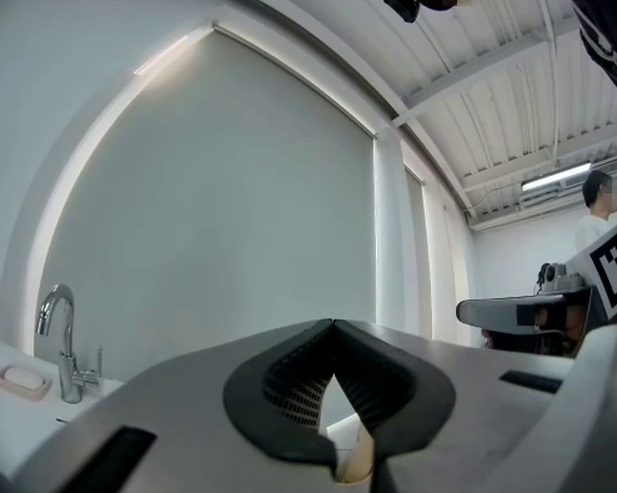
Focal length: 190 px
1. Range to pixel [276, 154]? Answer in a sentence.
Pixel [276, 154] sits about 0.90 m away.
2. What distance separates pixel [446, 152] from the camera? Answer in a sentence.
It's roughly 1.83 m from the lens.
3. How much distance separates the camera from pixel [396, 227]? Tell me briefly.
About 1.20 m from the camera.
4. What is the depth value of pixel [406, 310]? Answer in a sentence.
It's about 1.04 m away.
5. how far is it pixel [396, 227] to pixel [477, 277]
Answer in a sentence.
They're about 3.07 m apart.
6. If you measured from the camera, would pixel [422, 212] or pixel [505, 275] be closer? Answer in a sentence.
The closer one is pixel [422, 212].
